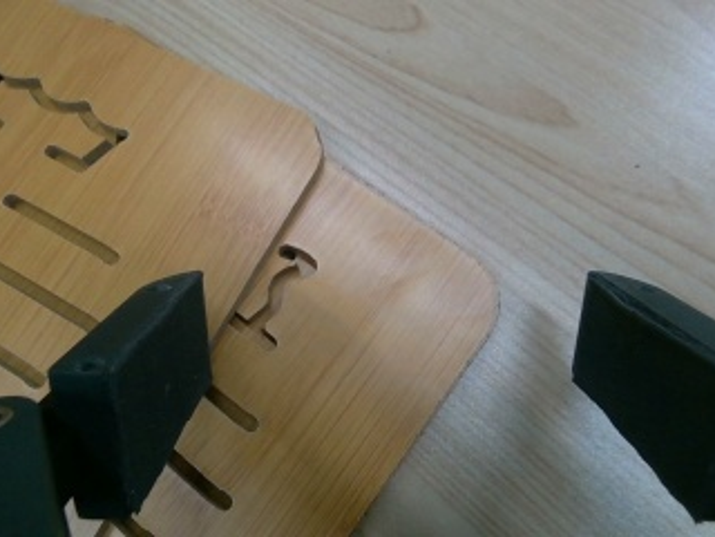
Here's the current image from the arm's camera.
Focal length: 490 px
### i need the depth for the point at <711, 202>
~12.0 centimetres

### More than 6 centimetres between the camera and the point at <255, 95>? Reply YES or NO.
YES

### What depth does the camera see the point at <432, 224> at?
~12.1 centimetres

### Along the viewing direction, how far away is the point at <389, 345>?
~10.5 centimetres

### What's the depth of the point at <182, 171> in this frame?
~11.8 centimetres

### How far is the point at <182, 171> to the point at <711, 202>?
~13.1 centimetres

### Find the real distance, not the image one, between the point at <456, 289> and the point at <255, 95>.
~7.1 centimetres

